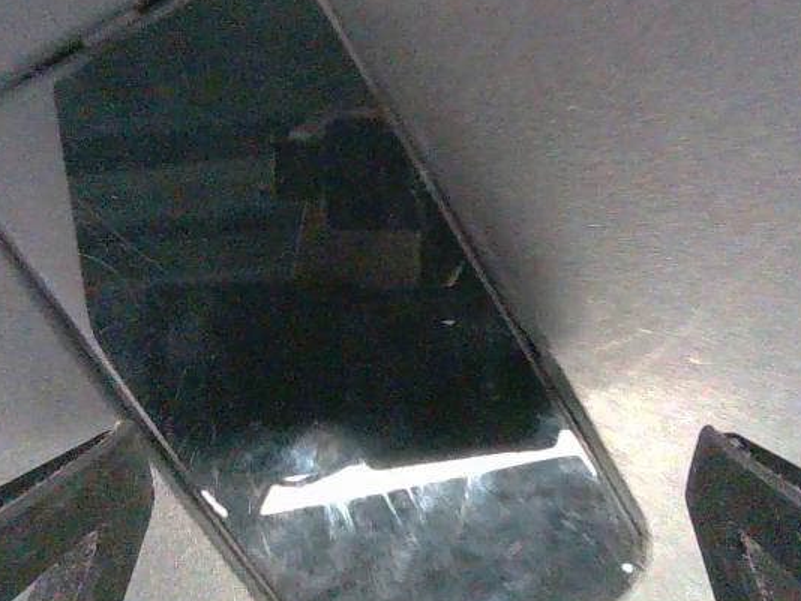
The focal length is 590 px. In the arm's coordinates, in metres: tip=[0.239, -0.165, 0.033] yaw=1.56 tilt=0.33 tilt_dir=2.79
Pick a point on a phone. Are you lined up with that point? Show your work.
Phone: at (209, 189)
Going straight down, the gripper lands at: (407, 407)
Offset right in the image ≈ -0.037 m
Offset up in the image ≈ 0.044 m
Image right, in the arm's axes = (cos(yaw), sin(yaw)) = (cos(1.56), sin(1.56)) = (0.011, 1.000)
Image up, in the arm's axes = (-sin(yaw), cos(yaw)) = (-1.000, 0.011)
Move = offset right · image right + offset up · image up = -0.037 · (0.011, 1.000) + 0.044 · (-1.000, 0.011) = (-0.044, -0.037) m
Target = tip + move = (0.239, -0.165) + (-0.044, -0.037) = (0.195, -0.202) m
Distance to move = √((-0.044)² + (-0.037)²) = 0.057 m
Lined up (within 0.02 m)? 0.057 ≥ 0.02, so no
